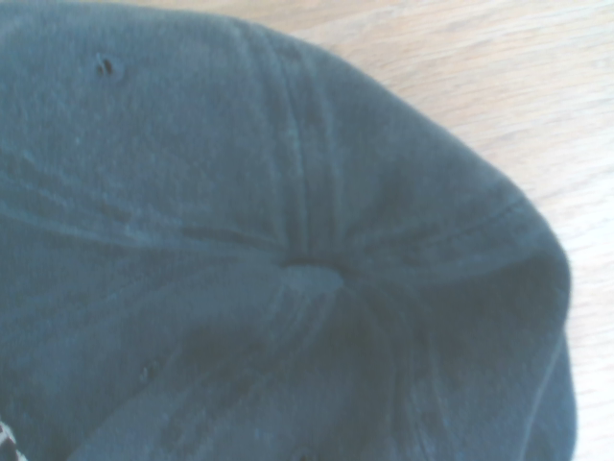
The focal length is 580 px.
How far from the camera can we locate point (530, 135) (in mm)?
220

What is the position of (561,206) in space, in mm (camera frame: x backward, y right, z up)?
(-223, 96, 7)

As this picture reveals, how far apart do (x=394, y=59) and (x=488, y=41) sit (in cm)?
3.6

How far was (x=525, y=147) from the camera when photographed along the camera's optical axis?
0.22 m

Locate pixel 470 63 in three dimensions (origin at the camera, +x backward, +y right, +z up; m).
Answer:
(-0.217, 0.060, 0.060)

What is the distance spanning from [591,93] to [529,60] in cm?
2.7

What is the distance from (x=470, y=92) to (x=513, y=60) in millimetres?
20

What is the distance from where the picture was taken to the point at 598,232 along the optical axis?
22.6cm

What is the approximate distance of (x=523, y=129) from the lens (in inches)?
8.66

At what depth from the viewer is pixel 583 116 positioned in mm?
222

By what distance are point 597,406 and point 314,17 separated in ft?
0.61

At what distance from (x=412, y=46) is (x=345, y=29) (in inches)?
0.99

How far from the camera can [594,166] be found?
223 mm

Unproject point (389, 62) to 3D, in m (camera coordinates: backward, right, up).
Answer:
(-0.214, 0.030, 0.059)

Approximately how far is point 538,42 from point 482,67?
24 millimetres

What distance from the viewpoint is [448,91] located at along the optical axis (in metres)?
0.22

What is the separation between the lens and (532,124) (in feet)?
0.72

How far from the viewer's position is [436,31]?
0.22 meters
